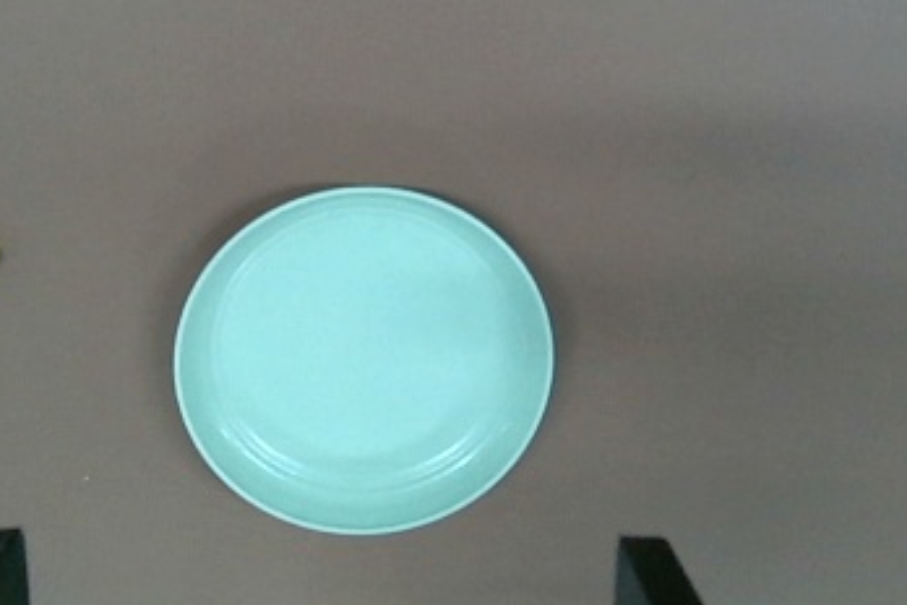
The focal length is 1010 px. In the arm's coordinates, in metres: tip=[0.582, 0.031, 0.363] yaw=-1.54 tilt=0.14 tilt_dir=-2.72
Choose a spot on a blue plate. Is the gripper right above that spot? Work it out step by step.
Blue plate: pixel (366, 342)
Going straight down, the gripper lands at: (330, 136)
Offset right in the picture ≈ 0.017 m
Offset up in the picture ≈ -0.114 m
Picture right, in the arm's axes = (cos(yaw), sin(yaw)) = (cos(-1.54), sin(-1.54)) = (0.031, -1.000)
Picture up, in the arm's axes = (-sin(yaw), cos(yaw)) = (1.000, 0.031)
Move = offset right × picture right + offset up × picture up = 0.017 × (0.031, -1.000) + (-0.114) × (1.000, 0.031) = (-0.113, -0.021) m
New position = tip + move = (0.582, 0.031) + (-0.113, -0.021) = (0.469, 0.010) m
Distance to move = √((-0.113)² + (-0.021)²) = 0.115 m
Lined up (within 0.02 m)? 0.115 ≥ 0.02, so no
